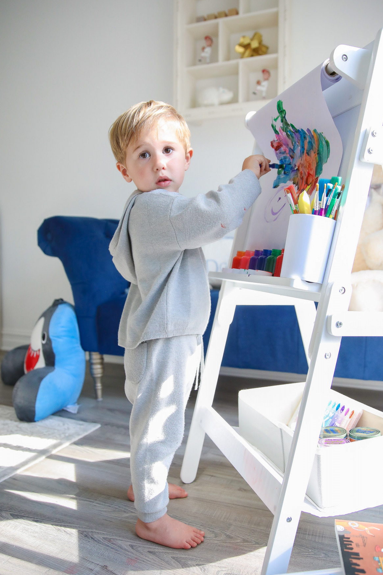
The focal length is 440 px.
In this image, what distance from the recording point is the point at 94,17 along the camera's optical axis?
233 centimetres

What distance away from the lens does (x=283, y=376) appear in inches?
78.4

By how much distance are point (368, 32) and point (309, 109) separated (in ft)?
4.71

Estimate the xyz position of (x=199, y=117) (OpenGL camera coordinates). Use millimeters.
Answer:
(36, 763, -1971)

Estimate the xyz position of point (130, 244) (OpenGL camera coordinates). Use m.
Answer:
(-0.12, 0.08, -0.88)

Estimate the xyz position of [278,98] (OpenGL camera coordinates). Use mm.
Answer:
(168, 366, -851)

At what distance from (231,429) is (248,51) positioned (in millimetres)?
1708

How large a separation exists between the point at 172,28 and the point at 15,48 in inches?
39.3

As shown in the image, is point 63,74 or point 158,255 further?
point 63,74

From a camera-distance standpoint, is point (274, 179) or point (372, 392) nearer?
point (274, 179)

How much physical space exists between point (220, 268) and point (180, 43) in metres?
1.05

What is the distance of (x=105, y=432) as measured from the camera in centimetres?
139

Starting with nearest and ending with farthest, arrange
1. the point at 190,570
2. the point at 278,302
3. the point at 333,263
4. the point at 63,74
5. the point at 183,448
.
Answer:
1. the point at 333,263
2. the point at 190,570
3. the point at 278,302
4. the point at 183,448
5. the point at 63,74

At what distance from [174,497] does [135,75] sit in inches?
78.8

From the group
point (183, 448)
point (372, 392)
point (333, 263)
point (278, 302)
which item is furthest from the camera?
point (372, 392)

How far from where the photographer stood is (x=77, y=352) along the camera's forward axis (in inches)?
64.5

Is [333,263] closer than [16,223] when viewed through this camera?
Yes

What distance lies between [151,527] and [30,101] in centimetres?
239

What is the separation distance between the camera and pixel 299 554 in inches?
32.2

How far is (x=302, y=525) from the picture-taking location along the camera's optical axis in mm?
919

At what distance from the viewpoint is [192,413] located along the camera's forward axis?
1.58 metres

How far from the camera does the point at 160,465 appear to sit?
0.82 metres

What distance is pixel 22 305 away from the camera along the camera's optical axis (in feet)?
8.37
